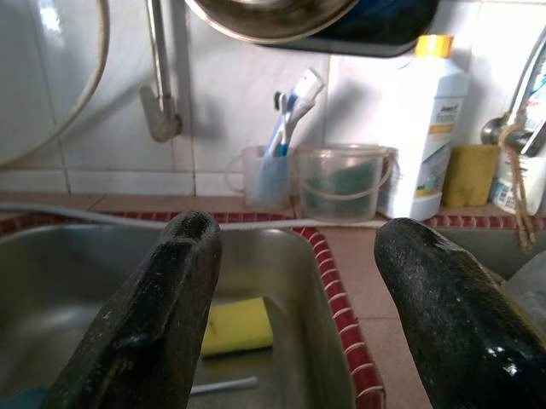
Q: How far is pixel (270, 211) from where the picture was taken? Give it in centimeters. Just the number.
A: 46.7
Q: Depth estimate for the yellow sponge at (237, 325), please. Give it in centimeters. Just the number.
A: 44.7
Q: the depth at pixel (187, 177)? Give it in centimeters. Just the number.
A: 51.0
Q: How much farther than pixel (365, 363) is pixel (539, 118) from the camera? Give it in centimeters. Just the number.
A: 20.3
Q: Would you say pixel (392, 154) lies more than 20 cm from where the camera is? True or false?
A: True.
Q: Estimate depth: pixel (129, 131). Give it in centimeters. Just the number.
A: 47.9
Q: What is the depth value of pixel (248, 146)? Give it in centimeters. Just the number.
A: 49.8
